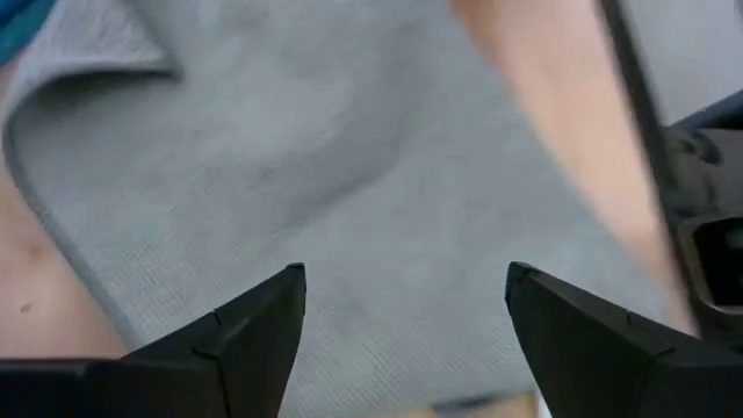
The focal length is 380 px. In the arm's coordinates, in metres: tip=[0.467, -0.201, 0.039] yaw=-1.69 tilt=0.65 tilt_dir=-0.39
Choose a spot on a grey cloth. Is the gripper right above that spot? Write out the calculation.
Grey cloth: at (347, 174)
Spot straight below the gripper: (378, 290)
Offset right in the picture ≈ -0.013 m
Offset up in the picture ≈ 0.048 m
Picture right, in the arm's axes = (cos(yaw), sin(yaw)) = (cos(-1.69), sin(-1.69)) = (-0.119, -0.993)
Picture up, in the arm's axes = (-sin(yaw), cos(yaw)) = (0.993, -0.119)
Move = offset right × picture right + offset up × picture up = -0.013 × (-0.119, -0.993) + 0.048 × (0.993, -0.119) = (0.049, 0.007) m
New position = tip + move = (0.467, -0.201) + (0.049, 0.007) = (0.516, -0.194) m
Distance to move = √(0.049² + 0.007²) = 0.049 m
Lined up (within 0.02 m)? 0.049 ≥ 0.02, so no
